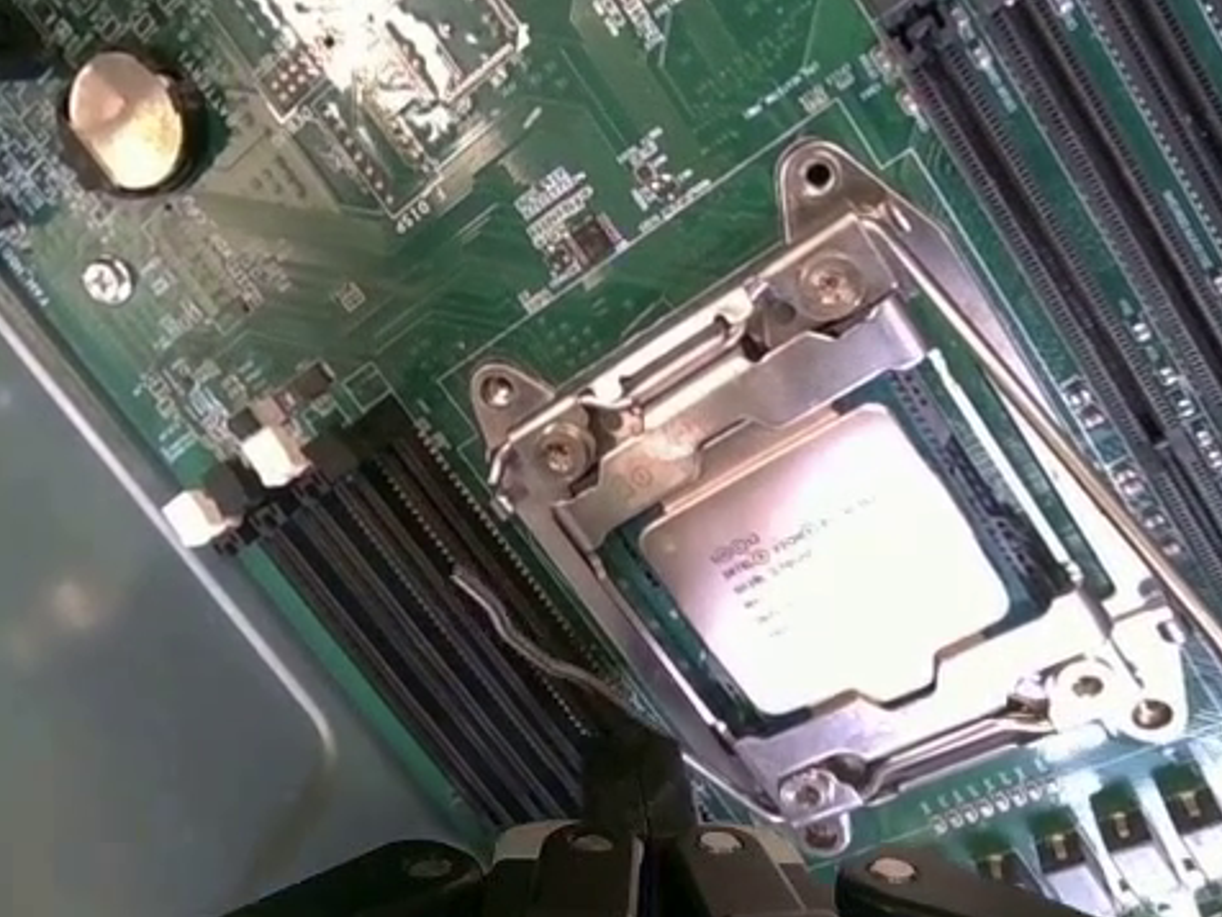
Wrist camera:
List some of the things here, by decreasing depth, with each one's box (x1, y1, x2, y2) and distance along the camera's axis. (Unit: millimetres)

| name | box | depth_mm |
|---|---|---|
| black memory slot | [228, 403, 608, 827] | 169 |
| silver screw | [82, 257, 136, 306] | 167 |
| silver screw | [780, 768, 837, 812] | 164 |
| silver screw | [480, 372, 516, 408] | 159 |
| silver screw | [537, 421, 593, 478] | 153 |
| silver screw | [1132, 699, 1173, 729] | 150 |
| metal CPU socket | [639, 406, 1009, 714] | 146 |
| silver screw | [798, 259, 865, 316] | 133 |

